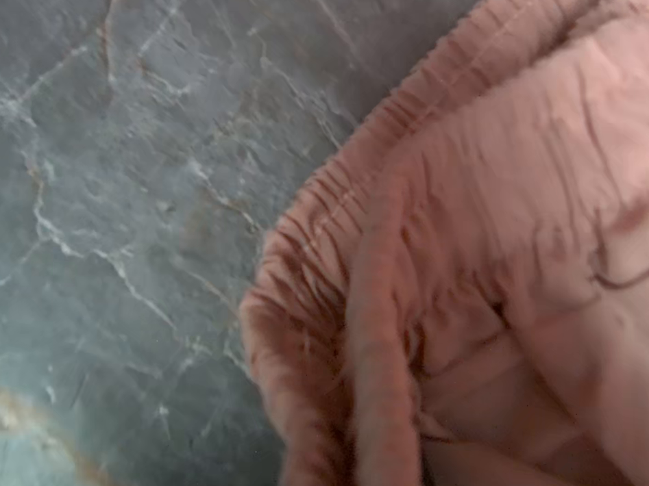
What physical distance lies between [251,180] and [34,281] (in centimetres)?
4.8

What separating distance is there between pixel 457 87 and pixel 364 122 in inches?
1.10

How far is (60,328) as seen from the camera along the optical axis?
0.335 feet

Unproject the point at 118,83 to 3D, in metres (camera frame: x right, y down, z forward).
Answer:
(-0.047, -0.035, 0.105)

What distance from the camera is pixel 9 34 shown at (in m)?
0.10

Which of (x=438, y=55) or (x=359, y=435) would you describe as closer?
(x=359, y=435)

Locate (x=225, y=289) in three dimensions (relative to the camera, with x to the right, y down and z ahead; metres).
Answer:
(-0.023, 0.009, 0.111)

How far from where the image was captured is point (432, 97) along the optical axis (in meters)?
0.12

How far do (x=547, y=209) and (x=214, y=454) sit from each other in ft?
0.29

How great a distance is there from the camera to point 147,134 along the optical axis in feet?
0.35

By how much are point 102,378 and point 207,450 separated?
0.03 meters

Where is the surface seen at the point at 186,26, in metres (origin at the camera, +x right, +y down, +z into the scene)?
(-0.034, -0.050, 0.109)

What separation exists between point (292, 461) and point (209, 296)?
40mm

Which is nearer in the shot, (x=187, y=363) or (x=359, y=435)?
(x=359, y=435)

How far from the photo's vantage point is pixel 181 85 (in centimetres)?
10.9

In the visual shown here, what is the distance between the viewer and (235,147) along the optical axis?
11.2cm

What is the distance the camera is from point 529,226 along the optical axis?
0.325 feet

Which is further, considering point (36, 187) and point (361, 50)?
point (361, 50)

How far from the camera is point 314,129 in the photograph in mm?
117

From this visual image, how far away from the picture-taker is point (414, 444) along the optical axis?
81mm
